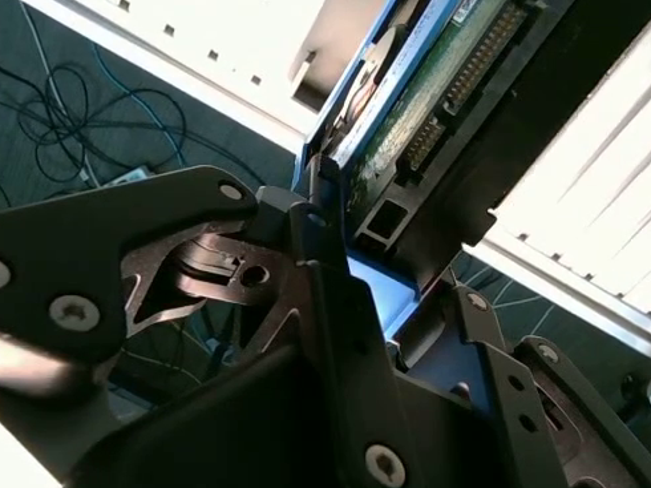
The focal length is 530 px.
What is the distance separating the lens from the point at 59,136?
1363mm

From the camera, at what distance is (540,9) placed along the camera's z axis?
0.348 ft

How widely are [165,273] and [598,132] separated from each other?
0.434 metres

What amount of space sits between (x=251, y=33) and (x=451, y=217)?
34.8 cm

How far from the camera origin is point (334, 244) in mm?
112

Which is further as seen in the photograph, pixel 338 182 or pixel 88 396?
pixel 338 182

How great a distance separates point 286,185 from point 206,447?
1.341 meters

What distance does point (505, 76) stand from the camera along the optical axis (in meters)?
0.113

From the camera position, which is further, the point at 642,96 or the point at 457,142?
the point at 642,96

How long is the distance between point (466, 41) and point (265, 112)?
13.98 inches

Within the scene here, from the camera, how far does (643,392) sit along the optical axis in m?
1.582

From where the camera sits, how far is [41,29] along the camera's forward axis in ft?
4.063

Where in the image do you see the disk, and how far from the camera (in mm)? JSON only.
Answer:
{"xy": [436, 71], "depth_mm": 127}

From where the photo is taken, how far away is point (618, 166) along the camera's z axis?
45.3 centimetres

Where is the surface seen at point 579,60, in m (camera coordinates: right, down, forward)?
(0.053, -0.038, 0.109)

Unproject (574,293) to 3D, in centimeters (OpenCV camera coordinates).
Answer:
(24.5, 4.8, 51.7)

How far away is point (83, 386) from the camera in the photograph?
67 mm

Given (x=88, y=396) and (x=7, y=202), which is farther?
(x=7, y=202)
